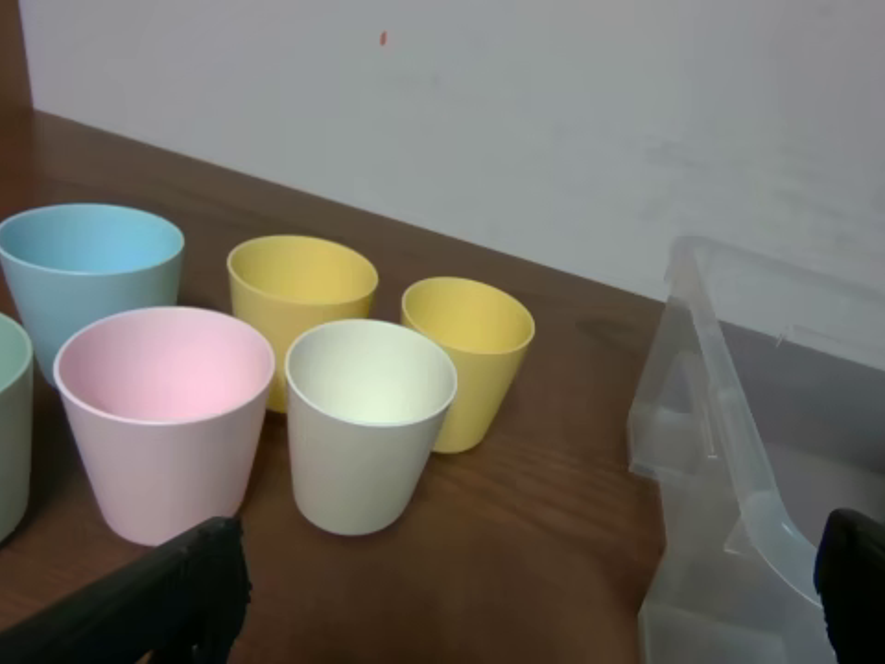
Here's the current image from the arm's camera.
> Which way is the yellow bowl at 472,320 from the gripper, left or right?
Should be left.
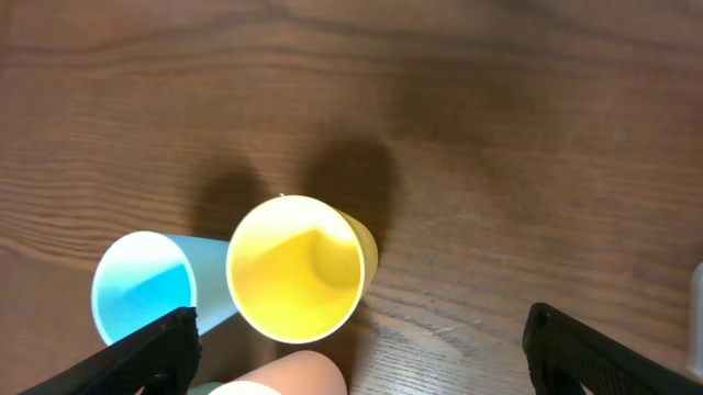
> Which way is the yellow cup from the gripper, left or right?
Should be left.
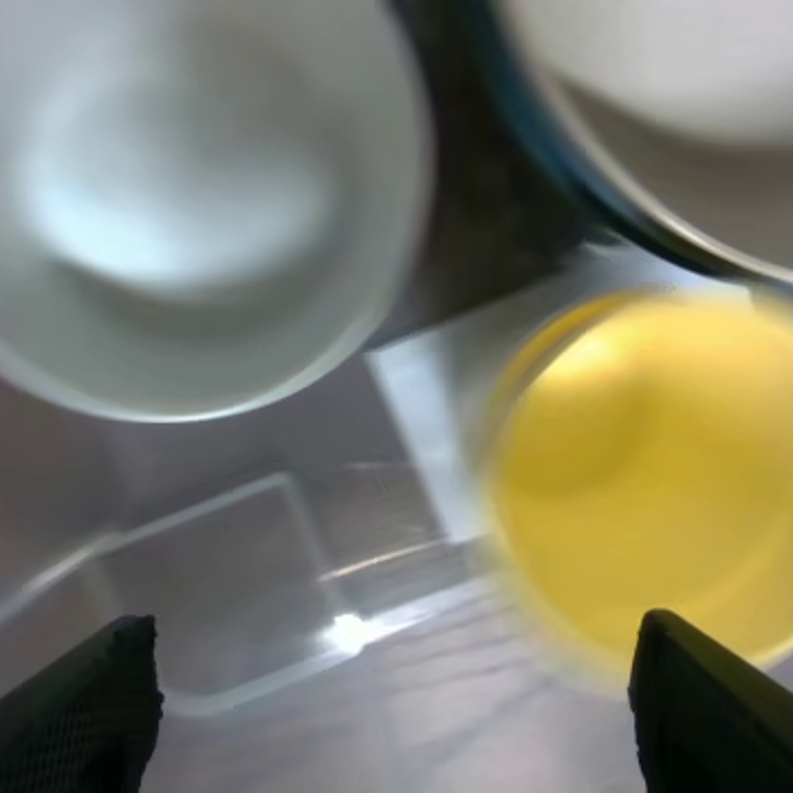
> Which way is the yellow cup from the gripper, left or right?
Should be right.
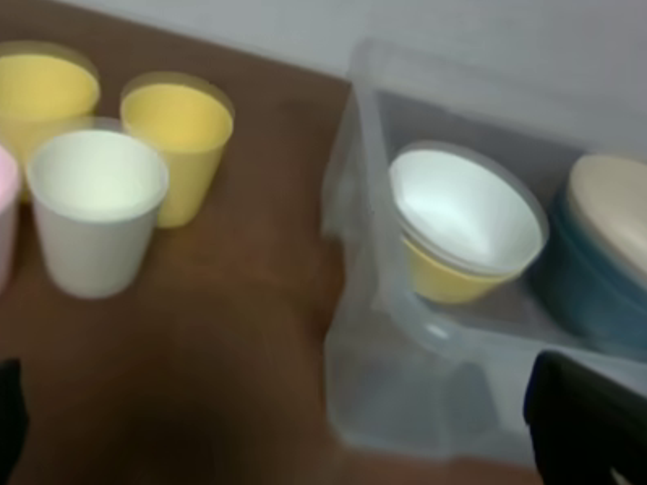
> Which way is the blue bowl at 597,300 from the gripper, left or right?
Should be right.
